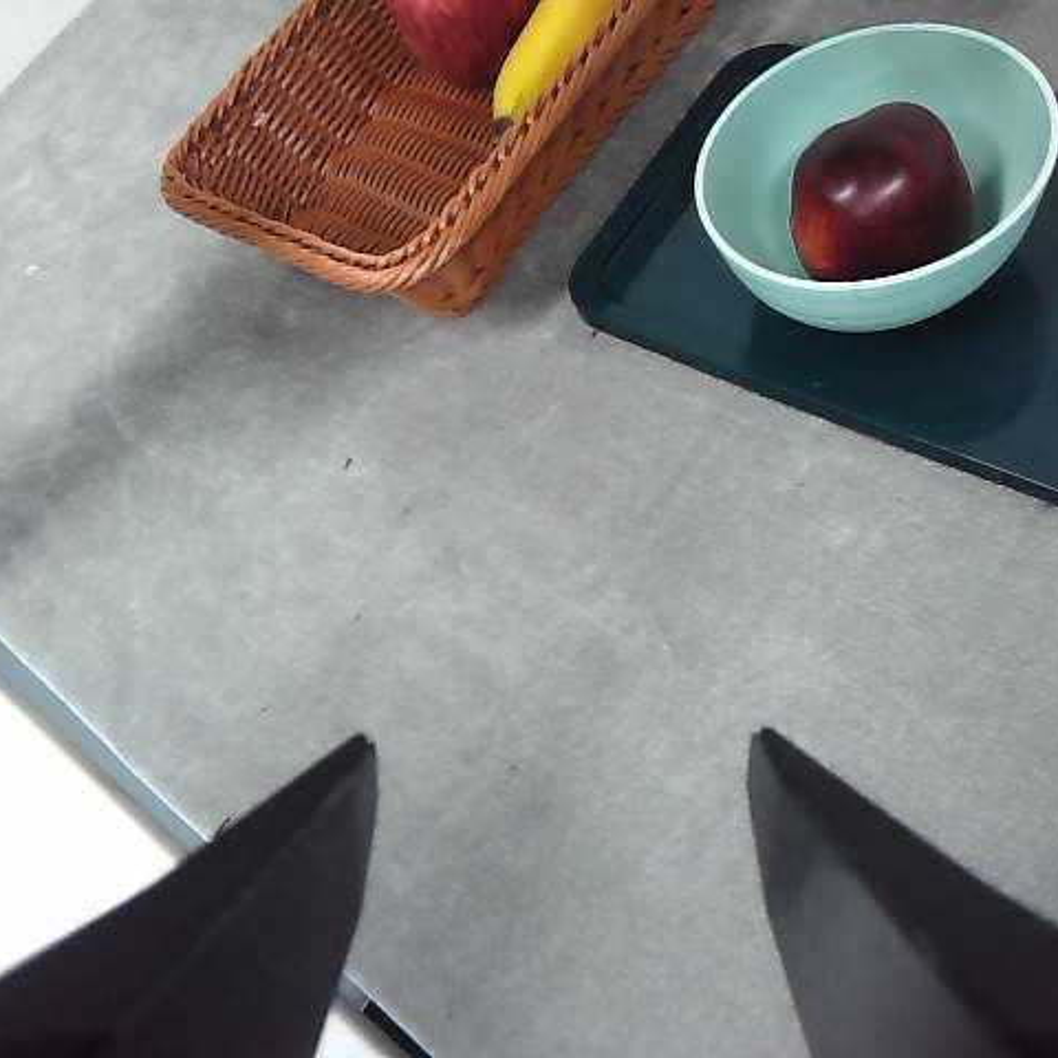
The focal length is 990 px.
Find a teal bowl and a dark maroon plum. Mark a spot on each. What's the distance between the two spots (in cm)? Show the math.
Teal bowl: pixel (981, 100), depth ~ 35.4 cm
Dark maroon plum: pixel (882, 192), depth ~ 33.9 cm
Difference across the image ~ 5.5 cm
Depth difference = 35.4 - 33.9 = 1.5 cm
Total distance = sqrt(difference across the image**2 + depth difference**2) = sqrt(5.5**2 + 1.5**2) = 5.7 cm
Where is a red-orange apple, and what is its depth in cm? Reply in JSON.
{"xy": [457, 34], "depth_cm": 47.9}
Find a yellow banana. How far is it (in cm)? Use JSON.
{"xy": [545, 49], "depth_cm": 44.5}
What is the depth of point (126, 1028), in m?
0.07
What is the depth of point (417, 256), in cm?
39.3
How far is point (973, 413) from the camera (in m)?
0.35
